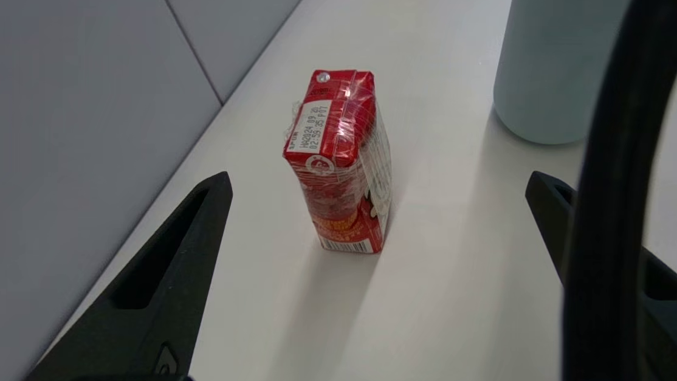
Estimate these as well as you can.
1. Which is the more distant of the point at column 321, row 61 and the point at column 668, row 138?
The point at column 321, row 61
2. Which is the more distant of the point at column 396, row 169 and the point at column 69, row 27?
The point at column 396, row 169
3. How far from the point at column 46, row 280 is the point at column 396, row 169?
20.4 centimeters
